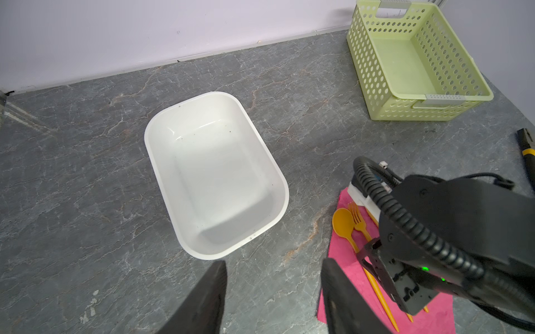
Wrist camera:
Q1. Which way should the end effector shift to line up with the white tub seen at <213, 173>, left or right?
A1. left

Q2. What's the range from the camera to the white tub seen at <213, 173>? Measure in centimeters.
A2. 34.3

